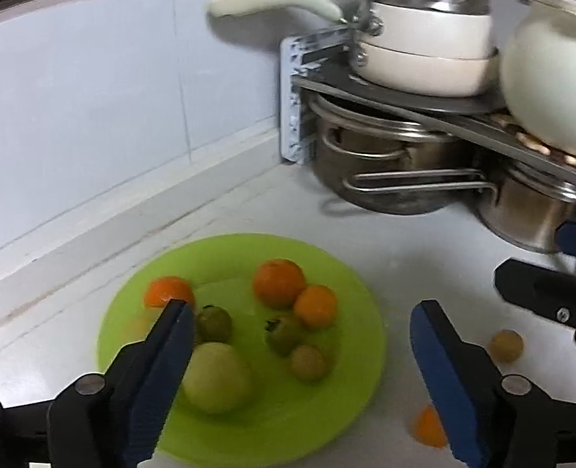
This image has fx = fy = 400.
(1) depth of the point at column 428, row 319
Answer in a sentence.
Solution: From the viewpoint of this photo, the point at column 428, row 319 is 9.9 cm away.
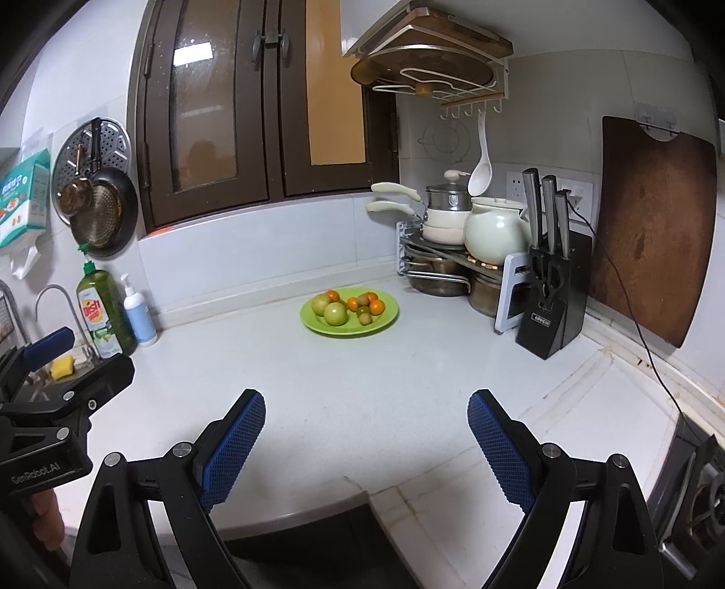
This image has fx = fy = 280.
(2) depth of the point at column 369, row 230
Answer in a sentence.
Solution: From the viewpoint of this photo, the point at column 369, row 230 is 78.3 cm away.
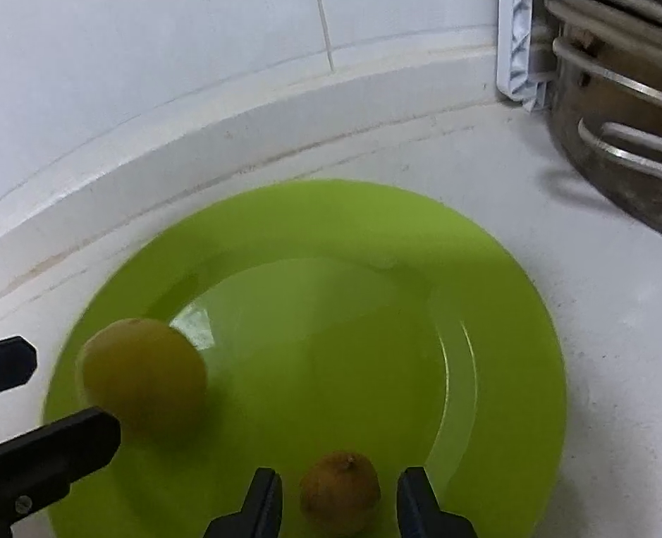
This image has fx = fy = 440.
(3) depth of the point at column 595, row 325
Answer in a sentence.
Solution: From the viewpoint of this photo, the point at column 595, row 325 is 17.0 cm away.
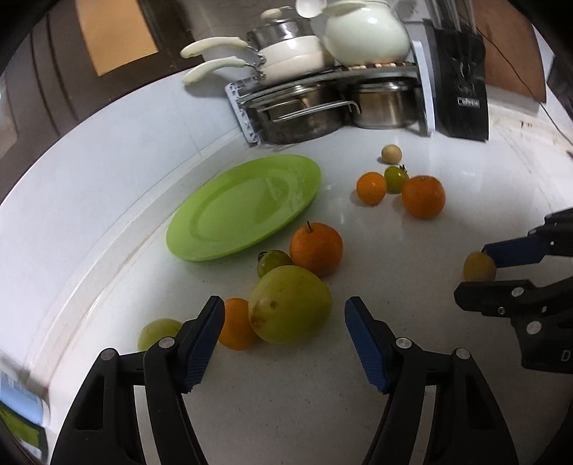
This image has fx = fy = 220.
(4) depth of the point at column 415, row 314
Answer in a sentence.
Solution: From the viewpoint of this photo, the point at column 415, row 314 is 12.1 cm away.
